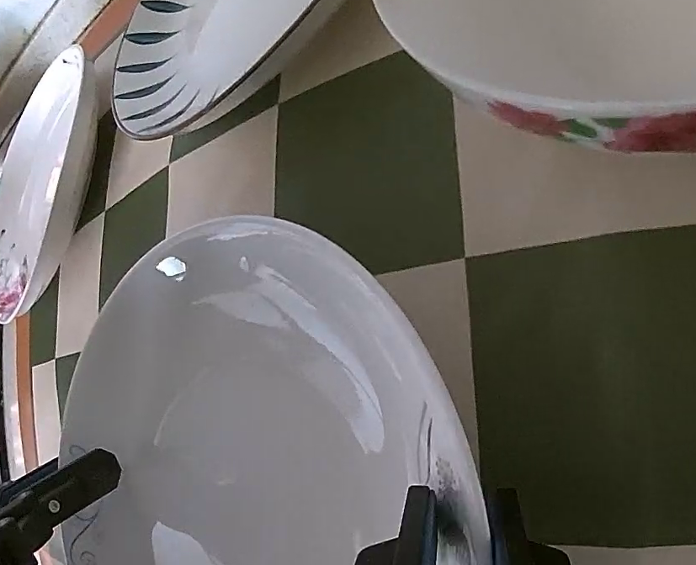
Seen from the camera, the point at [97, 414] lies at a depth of 20 cm.
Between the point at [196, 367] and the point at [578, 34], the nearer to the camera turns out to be the point at [578, 34].
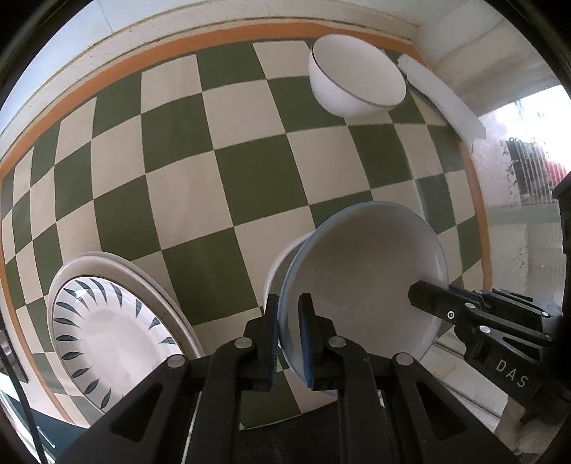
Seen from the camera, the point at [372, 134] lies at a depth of 22 cm.
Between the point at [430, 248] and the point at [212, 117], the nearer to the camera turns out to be the point at [430, 248].
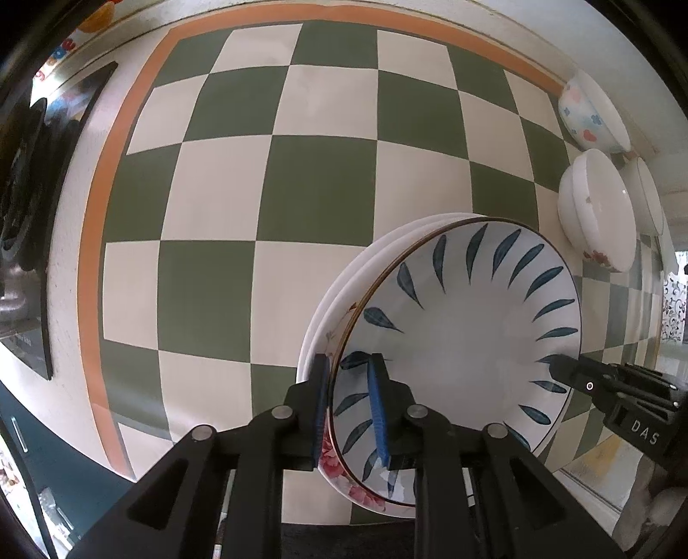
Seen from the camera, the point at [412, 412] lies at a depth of 8 cm.
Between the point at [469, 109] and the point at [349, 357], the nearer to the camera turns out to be the point at [349, 357].
